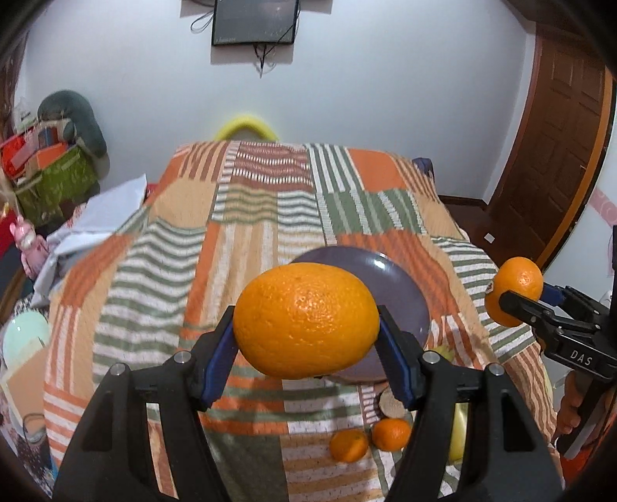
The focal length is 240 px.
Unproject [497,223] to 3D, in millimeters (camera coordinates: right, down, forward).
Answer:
(1683, -241, 1631)

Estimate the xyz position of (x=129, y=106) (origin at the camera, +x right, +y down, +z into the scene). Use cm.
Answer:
(-97.4, -78.2, 83.9)

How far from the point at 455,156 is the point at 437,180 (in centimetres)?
24.6

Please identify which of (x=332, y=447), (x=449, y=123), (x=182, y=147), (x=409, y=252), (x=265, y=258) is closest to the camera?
(x=332, y=447)

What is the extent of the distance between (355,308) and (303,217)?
335 millimetres

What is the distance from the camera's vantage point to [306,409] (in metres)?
0.19

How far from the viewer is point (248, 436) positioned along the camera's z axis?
15.8 cm

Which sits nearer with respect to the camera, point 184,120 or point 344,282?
point 344,282

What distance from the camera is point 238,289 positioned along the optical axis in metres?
0.29

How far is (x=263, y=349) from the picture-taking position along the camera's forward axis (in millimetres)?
80

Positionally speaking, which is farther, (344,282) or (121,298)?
(121,298)

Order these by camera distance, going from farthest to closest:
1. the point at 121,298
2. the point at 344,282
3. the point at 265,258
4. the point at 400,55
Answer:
1. the point at 400,55
2. the point at 265,258
3. the point at 121,298
4. the point at 344,282

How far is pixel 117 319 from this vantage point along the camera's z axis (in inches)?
7.78

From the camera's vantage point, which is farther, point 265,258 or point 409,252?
point 409,252

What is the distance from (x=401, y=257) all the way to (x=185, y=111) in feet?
4.10

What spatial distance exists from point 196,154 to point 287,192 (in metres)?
0.24

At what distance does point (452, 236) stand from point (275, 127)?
1075 millimetres

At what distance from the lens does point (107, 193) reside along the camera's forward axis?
0.59 metres

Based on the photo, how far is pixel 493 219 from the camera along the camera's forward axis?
5.507 feet

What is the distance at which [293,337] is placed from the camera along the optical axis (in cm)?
7.8

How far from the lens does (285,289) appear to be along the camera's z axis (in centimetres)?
8.6

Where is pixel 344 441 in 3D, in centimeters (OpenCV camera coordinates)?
(3.0, 16.0, 15.2)

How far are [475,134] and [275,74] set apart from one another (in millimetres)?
1486
